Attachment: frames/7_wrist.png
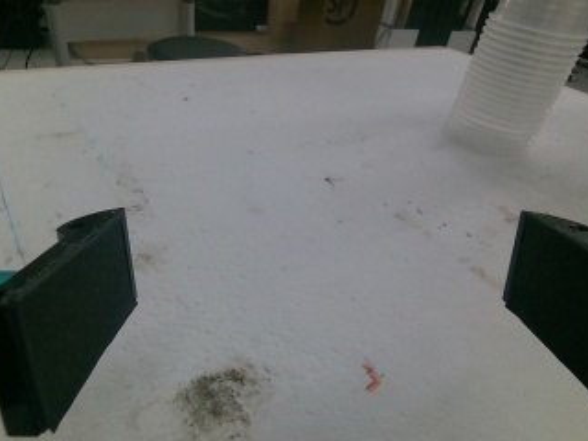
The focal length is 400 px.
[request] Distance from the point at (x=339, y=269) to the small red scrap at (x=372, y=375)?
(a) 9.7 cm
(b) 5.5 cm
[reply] (b)
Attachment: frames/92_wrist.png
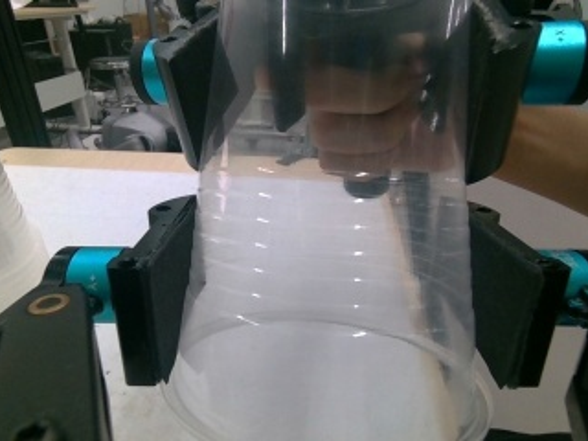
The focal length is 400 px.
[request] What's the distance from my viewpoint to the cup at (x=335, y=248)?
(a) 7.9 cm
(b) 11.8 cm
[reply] (a)
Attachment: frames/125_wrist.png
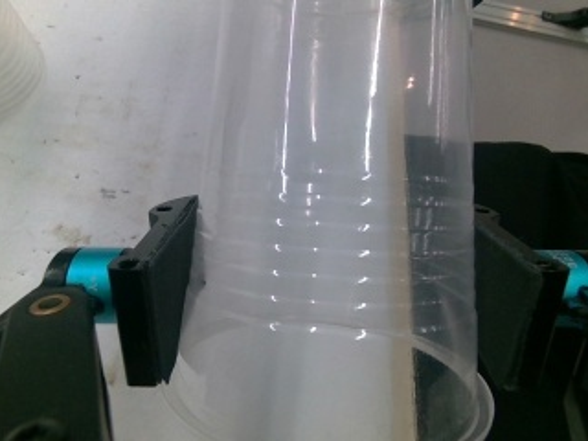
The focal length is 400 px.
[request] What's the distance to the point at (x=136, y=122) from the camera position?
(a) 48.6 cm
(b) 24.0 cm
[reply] (b)
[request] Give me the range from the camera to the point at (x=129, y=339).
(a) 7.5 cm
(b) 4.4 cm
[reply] (a)
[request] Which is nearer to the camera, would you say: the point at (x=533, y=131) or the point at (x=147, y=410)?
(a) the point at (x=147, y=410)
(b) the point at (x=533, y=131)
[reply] (a)
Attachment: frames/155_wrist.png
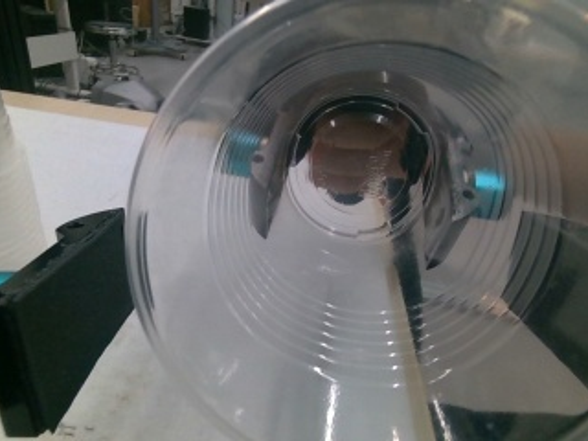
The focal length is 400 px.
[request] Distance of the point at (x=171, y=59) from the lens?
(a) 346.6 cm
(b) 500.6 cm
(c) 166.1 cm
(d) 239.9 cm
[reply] (a)
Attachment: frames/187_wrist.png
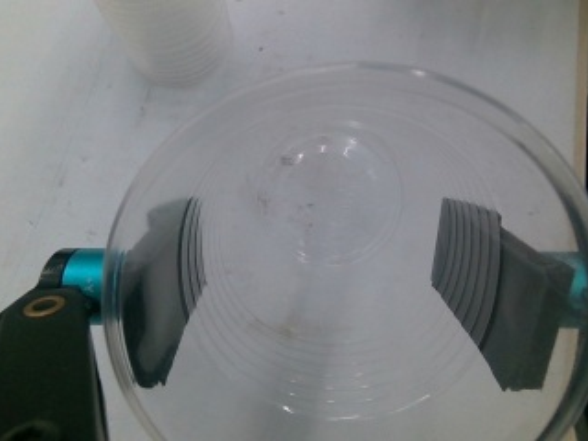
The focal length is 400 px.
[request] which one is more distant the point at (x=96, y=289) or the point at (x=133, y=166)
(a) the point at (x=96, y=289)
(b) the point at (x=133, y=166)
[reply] (b)
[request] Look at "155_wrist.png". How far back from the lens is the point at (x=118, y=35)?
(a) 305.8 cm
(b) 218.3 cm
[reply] (a)
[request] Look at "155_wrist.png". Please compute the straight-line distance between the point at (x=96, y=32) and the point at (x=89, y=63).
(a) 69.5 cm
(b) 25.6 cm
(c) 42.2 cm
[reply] (b)
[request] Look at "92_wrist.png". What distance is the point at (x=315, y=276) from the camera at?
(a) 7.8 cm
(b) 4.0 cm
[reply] (a)
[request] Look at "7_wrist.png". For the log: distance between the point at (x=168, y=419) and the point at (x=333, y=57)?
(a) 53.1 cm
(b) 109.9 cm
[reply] (a)
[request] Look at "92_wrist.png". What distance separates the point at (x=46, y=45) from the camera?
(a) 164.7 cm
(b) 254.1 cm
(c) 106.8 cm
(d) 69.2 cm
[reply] (b)
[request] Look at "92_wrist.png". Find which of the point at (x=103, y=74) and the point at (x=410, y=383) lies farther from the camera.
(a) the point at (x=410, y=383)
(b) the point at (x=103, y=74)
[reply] (b)
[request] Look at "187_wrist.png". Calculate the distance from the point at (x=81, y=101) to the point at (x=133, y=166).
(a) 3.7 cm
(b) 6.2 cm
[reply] (b)
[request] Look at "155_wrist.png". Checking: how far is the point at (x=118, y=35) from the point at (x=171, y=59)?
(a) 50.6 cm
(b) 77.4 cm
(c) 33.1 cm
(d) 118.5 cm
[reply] (a)
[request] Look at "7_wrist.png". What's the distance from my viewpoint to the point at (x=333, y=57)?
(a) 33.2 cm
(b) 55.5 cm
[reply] (b)
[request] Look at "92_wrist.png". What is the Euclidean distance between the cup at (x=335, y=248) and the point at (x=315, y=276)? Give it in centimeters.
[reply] 0.7 cm
